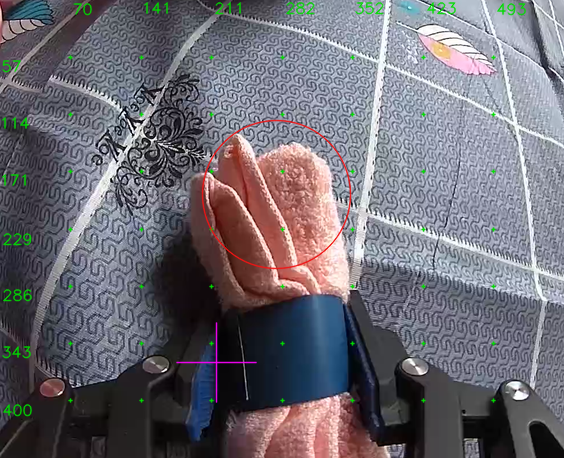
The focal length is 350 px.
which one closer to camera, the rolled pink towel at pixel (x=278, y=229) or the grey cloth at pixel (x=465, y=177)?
Between the grey cloth at pixel (x=465, y=177) and the rolled pink towel at pixel (x=278, y=229), the nearer to the camera turns out to be the rolled pink towel.
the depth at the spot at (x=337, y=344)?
The distance from the camera to the spot at (x=337, y=344) is 8.7 centimetres.
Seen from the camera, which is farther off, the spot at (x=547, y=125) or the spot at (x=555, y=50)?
Of the spot at (x=547, y=125) and the spot at (x=555, y=50), the one farther from the camera is the spot at (x=555, y=50).
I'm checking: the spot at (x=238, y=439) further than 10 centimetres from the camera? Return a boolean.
False
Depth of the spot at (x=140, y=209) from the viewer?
As far as I can tell, the spot at (x=140, y=209) is 12.6 centimetres from the camera.
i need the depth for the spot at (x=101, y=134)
As far as I can tell, the spot at (x=101, y=134) is 11.8 centimetres from the camera.
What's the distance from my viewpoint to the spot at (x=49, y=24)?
From the lens, the spot at (x=49, y=24) is about 15.4 centimetres away.
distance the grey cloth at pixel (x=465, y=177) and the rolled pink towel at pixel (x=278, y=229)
The straight-line distance between the grey cloth at pixel (x=465, y=177) and the rolled pink towel at pixel (x=278, y=229) is 12.2 centimetres.
